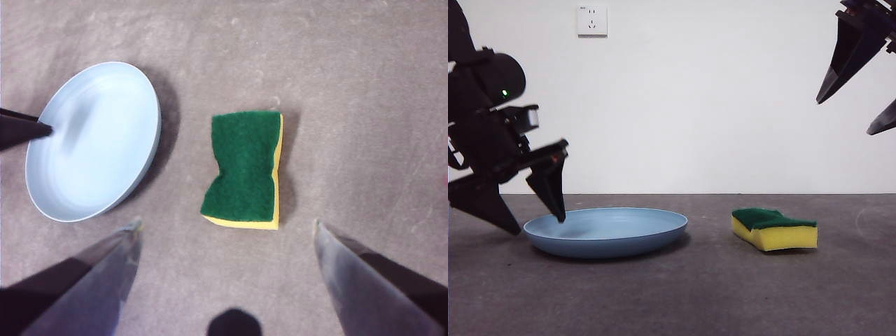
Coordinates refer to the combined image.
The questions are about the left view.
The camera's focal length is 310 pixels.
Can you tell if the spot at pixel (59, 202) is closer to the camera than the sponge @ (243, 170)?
No.
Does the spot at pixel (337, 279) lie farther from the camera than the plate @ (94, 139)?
No.
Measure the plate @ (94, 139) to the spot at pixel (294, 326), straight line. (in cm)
It comes to 31.2 centimeters.
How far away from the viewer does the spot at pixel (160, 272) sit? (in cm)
The camera is 31.4 centimeters from the spot at pixel (160, 272).
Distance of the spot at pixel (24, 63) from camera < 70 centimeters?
Yes.
